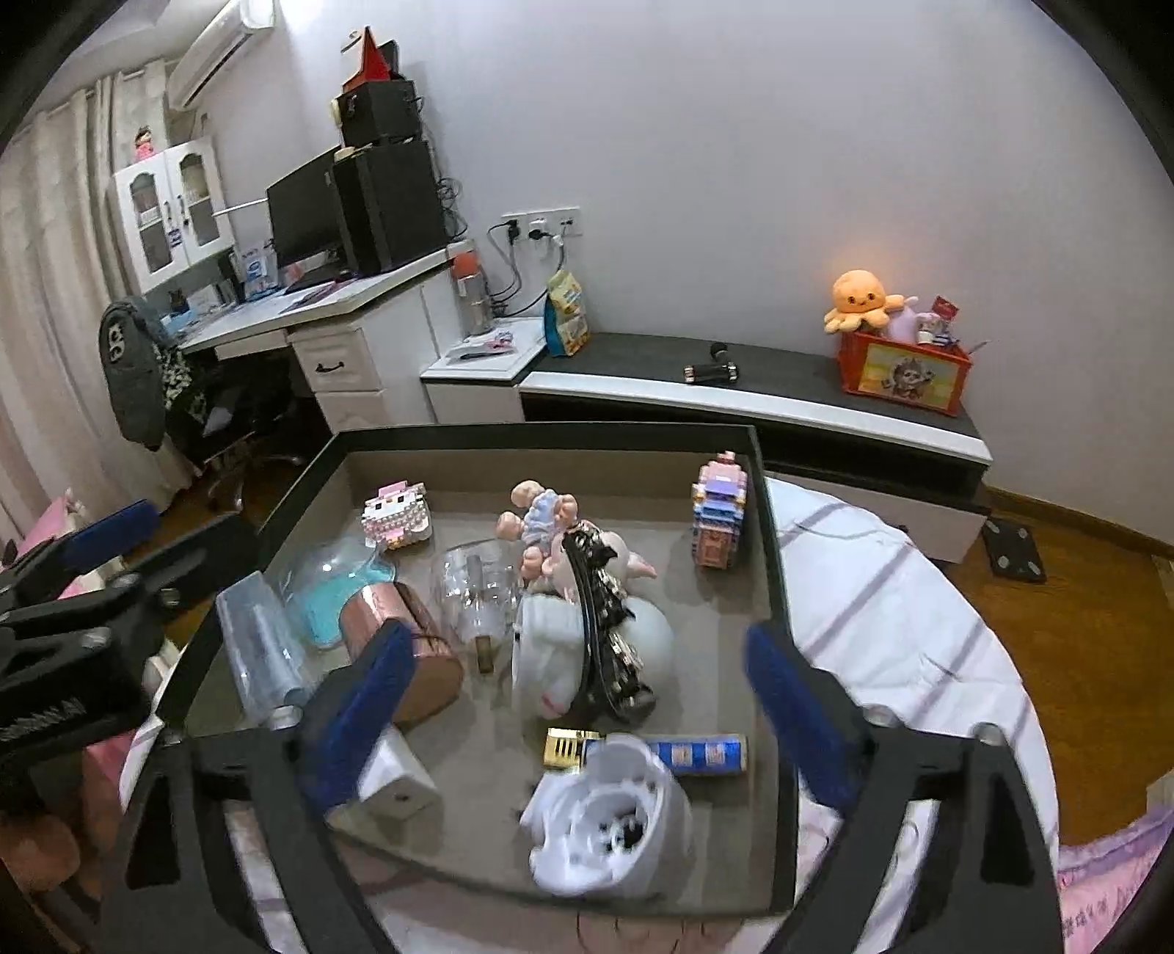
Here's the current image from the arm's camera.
**how big is the pastel block tower lengthwise
Give it in inches. Answer in a sentence.**
The longest measurement of the pastel block tower is around 2.3 in.

**Is it the white plush or the small doll that's closer to the camera? Answer in a sentence.**
Looking at the white plush and the small doll, what sits nearer the lens is the white plush.

**Work out whether the pastel block tower or the gold cap is the more distant one. Answer in a sentence.**
Of the pastel block tower and the gold cap, the camera is farther from the pastel block tower.

